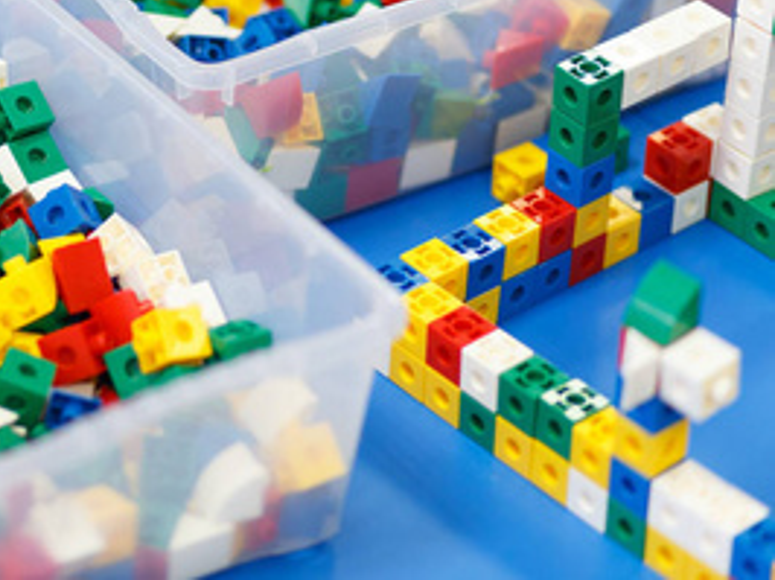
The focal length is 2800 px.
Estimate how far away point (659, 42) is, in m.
0.85
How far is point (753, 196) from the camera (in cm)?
87.8
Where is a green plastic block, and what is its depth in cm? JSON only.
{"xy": [665, 304], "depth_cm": 71.4}
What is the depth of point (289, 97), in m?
0.87
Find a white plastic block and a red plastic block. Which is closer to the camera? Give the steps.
White plastic block: pixel (700, 374), depth ≈ 71.1 cm
Red plastic block: pixel (453, 339), depth ≈ 80.5 cm
Compare the depths: 71.1 < 80.5
Closer to the camera: white plastic block
